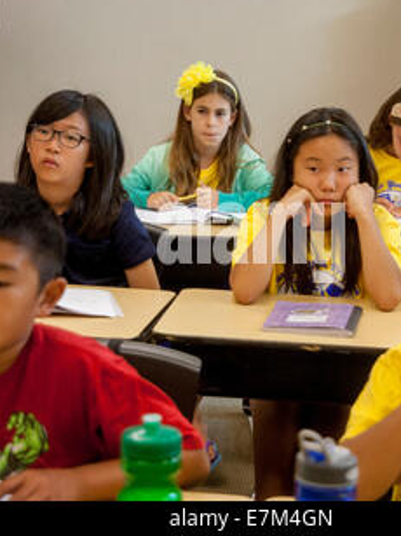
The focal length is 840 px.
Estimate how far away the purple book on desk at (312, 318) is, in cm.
193.6
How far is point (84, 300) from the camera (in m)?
2.031
